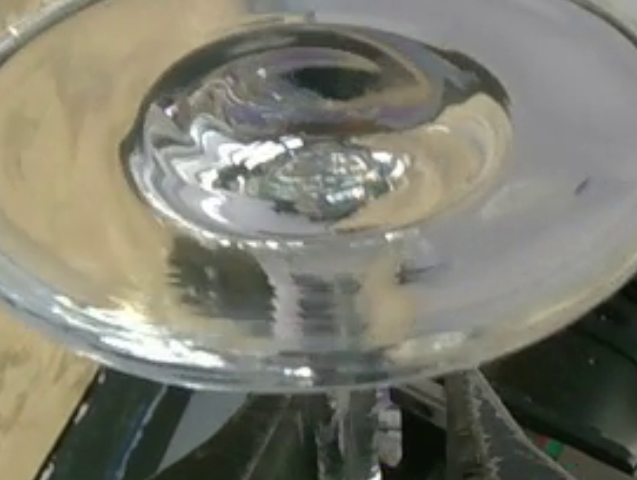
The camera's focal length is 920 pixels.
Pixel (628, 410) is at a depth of 24cm.
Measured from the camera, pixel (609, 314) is 25cm away.
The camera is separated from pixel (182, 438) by 64cm.
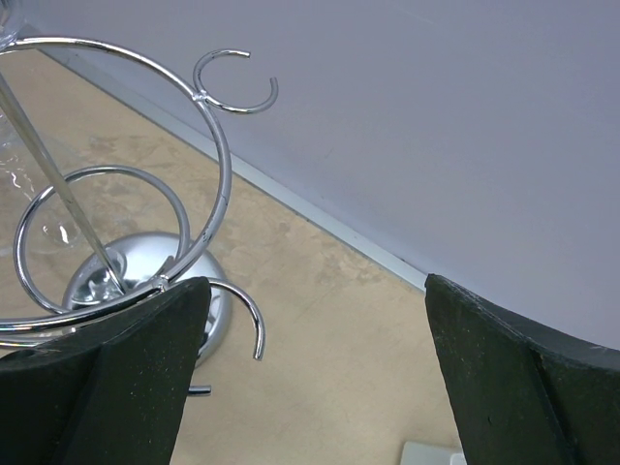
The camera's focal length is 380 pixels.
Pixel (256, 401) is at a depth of 35cm.
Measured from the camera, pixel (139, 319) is 10cm away.
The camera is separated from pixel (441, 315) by 13cm.
